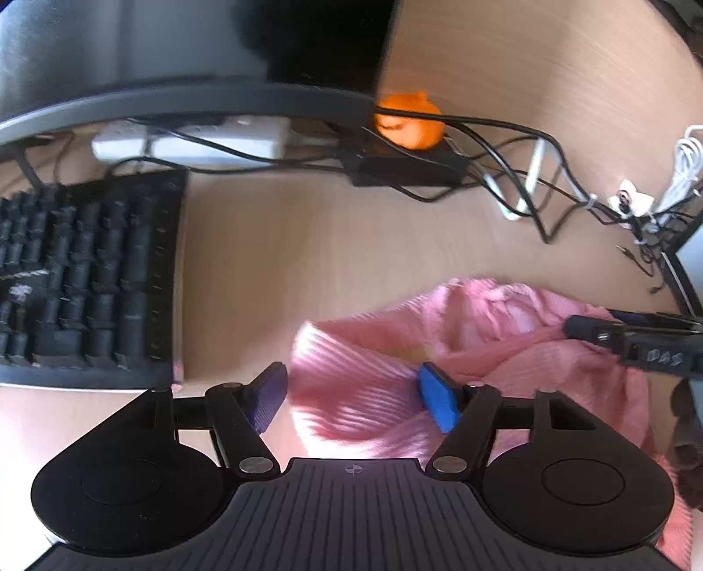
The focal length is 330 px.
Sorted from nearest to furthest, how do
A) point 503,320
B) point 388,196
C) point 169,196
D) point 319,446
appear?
1. point 319,446
2. point 169,196
3. point 503,320
4. point 388,196

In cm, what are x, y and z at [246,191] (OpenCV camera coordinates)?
(-8.2, -7.5, 23.5)

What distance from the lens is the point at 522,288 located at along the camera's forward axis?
0.727 ft

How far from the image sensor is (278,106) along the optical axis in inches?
5.69

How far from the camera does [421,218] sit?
0.257 metres

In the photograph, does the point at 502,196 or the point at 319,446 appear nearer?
the point at 319,446

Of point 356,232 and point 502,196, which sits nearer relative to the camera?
point 356,232

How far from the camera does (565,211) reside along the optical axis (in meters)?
0.315

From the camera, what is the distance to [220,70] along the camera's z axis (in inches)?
4.95

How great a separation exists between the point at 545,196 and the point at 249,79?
331 mm

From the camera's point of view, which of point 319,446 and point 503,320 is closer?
point 319,446

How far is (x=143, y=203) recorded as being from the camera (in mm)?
153

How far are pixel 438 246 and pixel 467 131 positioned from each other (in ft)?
0.342

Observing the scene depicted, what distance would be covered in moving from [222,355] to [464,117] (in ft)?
0.773

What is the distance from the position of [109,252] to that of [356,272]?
15.1 cm

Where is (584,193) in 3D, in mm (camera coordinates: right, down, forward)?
(261, -108, 293)

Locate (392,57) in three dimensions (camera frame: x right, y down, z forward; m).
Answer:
(0.034, -0.201, 0.233)

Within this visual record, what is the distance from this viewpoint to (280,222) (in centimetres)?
22.4

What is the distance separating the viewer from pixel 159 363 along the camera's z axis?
0.133 meters

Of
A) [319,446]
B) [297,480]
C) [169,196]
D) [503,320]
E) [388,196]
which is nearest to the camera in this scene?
[297,480]

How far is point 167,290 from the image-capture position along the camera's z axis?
0.491ft

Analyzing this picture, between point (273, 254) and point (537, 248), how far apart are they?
0.232 metres

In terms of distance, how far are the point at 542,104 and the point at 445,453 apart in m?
0.347
